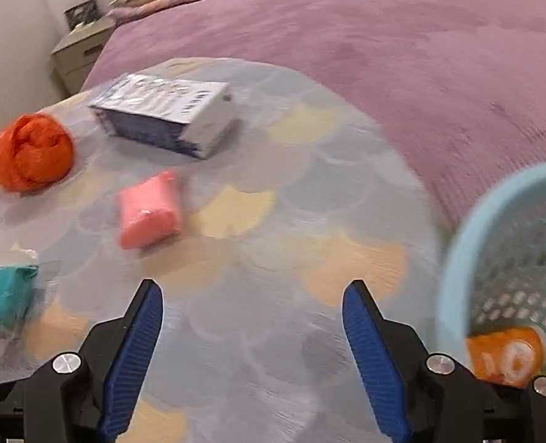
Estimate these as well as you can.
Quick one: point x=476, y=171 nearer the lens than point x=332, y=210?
nope

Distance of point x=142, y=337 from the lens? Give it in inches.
3.8 in

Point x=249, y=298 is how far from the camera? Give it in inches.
8.3 in

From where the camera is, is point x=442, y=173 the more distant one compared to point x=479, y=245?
yep

